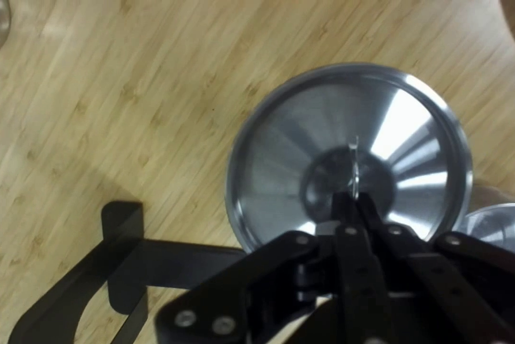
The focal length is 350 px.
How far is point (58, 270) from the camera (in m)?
0.333
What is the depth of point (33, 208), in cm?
31.4
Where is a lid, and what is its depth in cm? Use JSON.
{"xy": [282, 138], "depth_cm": 17.4}
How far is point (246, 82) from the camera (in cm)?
27.1
